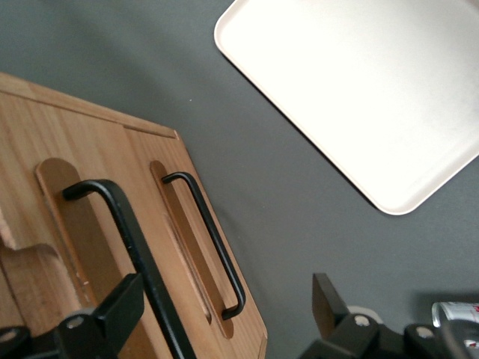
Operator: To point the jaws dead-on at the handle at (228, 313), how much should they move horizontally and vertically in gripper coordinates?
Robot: 6 millimetres left, 111 millimetres down
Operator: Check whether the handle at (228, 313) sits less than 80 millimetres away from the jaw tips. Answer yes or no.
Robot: no
